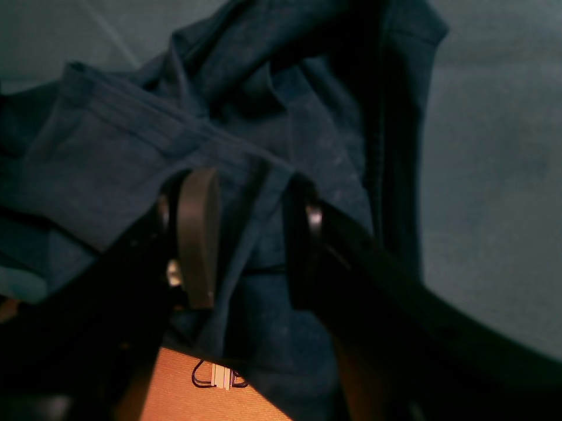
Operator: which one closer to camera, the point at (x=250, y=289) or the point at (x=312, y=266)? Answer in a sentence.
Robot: Pretty sure it's the point at (x=312, y=266).
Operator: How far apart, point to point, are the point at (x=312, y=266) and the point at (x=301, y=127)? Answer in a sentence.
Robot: It's about 9.2 centimetres.
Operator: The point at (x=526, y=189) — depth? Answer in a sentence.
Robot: That's 14.4 centimetres.
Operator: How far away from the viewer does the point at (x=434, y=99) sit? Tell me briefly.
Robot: Somewhere near 15.1 centimetres.
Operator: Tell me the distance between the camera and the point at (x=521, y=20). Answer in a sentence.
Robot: Its depth is about 14.3 centimetres.
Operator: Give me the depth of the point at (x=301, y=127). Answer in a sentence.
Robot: The depth is 15.9 centimetres.
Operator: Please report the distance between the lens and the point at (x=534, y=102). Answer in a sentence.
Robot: I'd say 14.3 centimetres.
